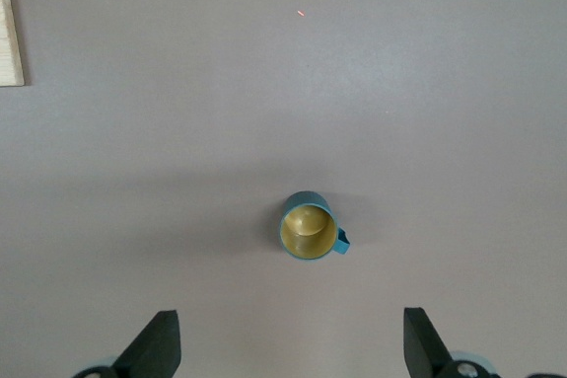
**Question:** how far forward along the gripper's pointing direction is the cup located at x=311, y=226 relative to the finger tips
Report lengths in centimeters. Roughly is fine. Digits only.
**Answer:** 43

